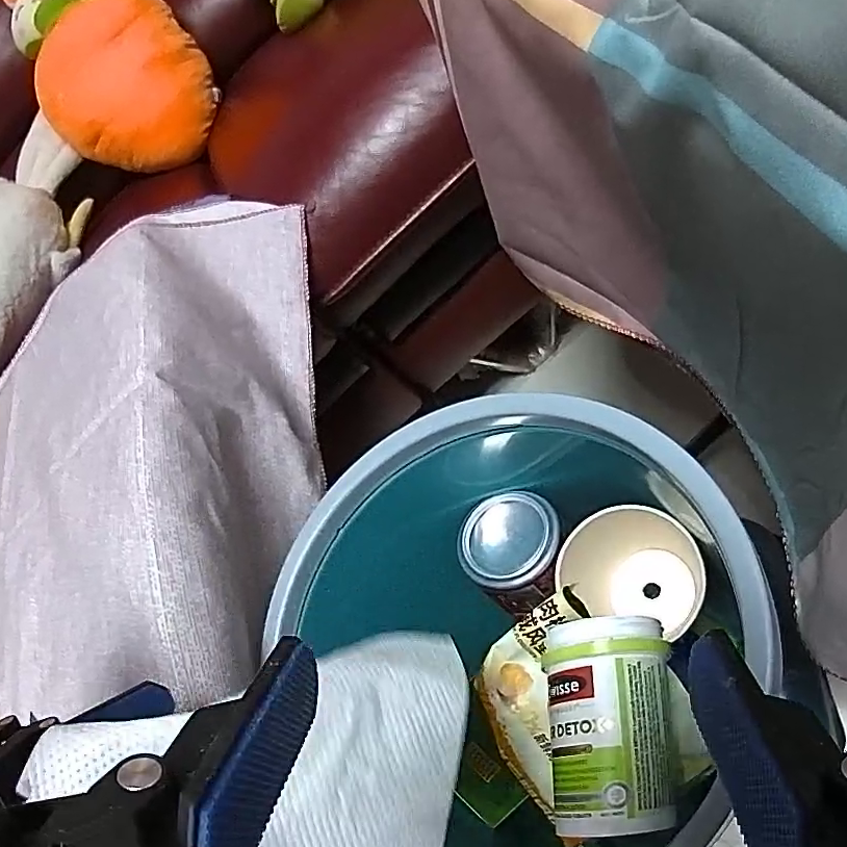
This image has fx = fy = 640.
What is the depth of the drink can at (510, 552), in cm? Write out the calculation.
Actual size ≈ 5.4 cm
Endpoints: (477, 586), (553, 510)
Size in the image = sqrt((553 - 477)^2 + (586 - 510)^2) = 107 px
Depth = focal length * actual size / size in the image = 640 * 5.4 / 107 = 32.3 cm
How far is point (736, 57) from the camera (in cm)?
12.4
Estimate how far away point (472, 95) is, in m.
0.290
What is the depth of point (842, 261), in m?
0.130
